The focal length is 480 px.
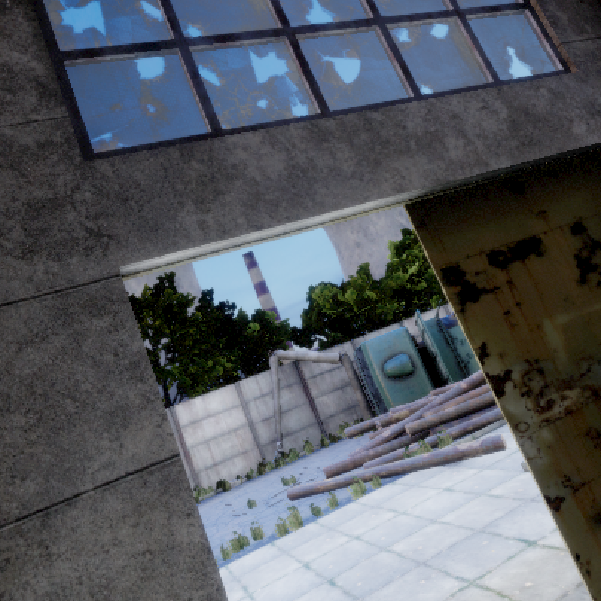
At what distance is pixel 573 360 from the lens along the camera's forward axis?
480 cm

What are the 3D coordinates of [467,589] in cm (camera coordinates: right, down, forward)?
(183, 322, 558)

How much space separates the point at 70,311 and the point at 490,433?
1135cm

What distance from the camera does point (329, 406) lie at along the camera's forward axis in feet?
70.3

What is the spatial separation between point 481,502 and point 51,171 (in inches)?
308

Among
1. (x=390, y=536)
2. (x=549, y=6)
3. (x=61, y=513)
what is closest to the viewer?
(x=61, y=513)

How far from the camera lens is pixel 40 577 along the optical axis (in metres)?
2.68

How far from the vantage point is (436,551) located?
22.3ft

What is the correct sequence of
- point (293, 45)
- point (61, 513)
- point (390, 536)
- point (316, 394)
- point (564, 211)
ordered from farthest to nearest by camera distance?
point (316, 394)
point (390, 536)
point (564, 211)
point (293, 45)
point (61, 513)

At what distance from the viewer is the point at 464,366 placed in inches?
775

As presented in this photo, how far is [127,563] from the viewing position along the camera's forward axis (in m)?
2.85

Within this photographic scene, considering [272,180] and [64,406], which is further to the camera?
[272,180]

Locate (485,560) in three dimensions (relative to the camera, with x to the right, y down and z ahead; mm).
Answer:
(2211, 3151, 6110)

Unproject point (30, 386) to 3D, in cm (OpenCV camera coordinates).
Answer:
(-176, 55, 294)

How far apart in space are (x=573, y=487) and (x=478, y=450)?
6.41 meters

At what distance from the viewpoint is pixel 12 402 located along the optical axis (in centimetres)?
287

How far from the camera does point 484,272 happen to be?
4.76 m

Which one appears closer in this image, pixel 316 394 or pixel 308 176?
pixel 308 176

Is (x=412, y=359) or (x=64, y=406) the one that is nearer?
(x=64, y=406)

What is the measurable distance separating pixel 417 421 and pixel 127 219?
11.7 meters

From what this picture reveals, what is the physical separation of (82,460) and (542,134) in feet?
17.5

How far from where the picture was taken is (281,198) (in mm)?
3986

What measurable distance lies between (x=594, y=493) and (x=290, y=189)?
3.71 meters
